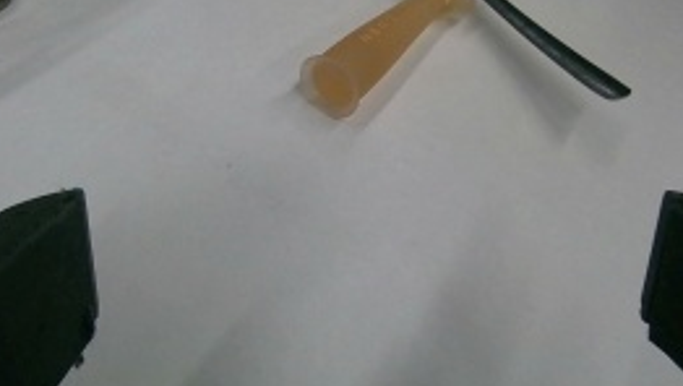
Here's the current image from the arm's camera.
Input: Which is the more distant of the point at column 308, row 225 and the translucent amber plastic spoon seen at column 405, row 22?
A) the translucent amber plastic spoon seen at column 405, row 22 B) the point at column 308, row 225
Output: A
Input: Which is the more distant of the point at column 517, row 335 and the point at column 673, row 215?
A) the point at column 517, row 335 B) the point at column 673, row 215
Output: A
Input: Which is the more distant of the point at column 632, row 288 and the point at column 533, row 6?
A) the point at column 533, row 6 B) the point at column 632, row 288
Output: A
Input: At what distance from the camera does the point at column 264, row 225 appear?
A) 15 centimeters B) 8 centimeters C) 4 centimeters
Output: A
